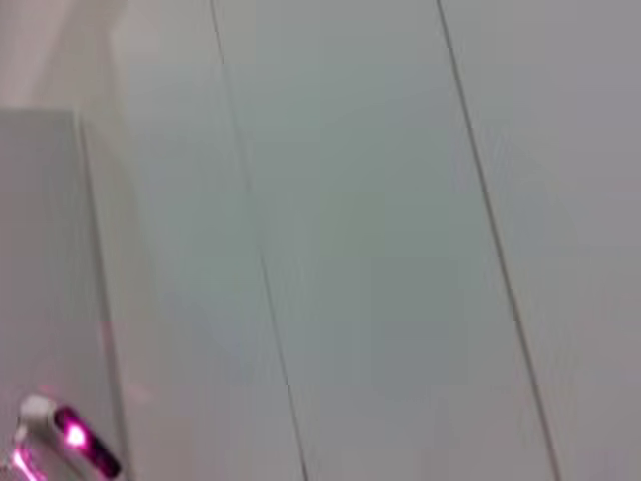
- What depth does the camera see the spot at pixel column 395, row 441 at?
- Maybe 57.8 cm.
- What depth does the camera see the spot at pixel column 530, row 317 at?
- Maybe 45.3 cm.
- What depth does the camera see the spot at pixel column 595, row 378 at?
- Maybe 41.8 cm.
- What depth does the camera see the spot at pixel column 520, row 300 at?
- Maybe 45.8 cm.
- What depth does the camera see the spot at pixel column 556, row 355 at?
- Maybe 43.9 cm.
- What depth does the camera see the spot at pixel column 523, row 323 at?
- Maybe 45.8 cm.
